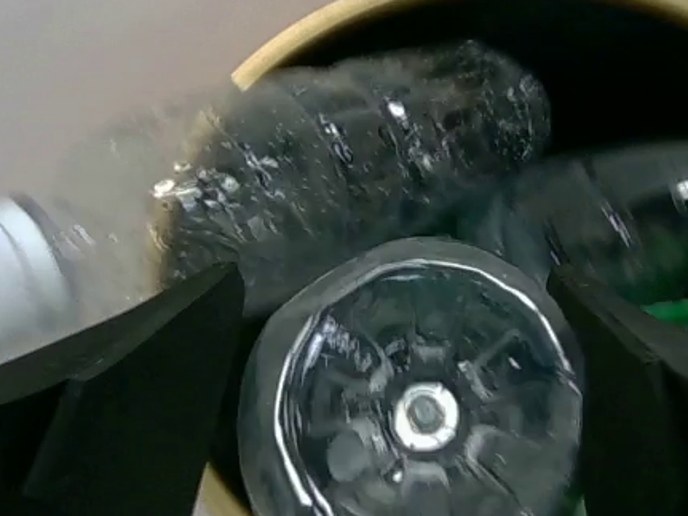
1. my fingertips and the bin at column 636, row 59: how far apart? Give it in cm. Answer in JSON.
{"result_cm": 14.9}
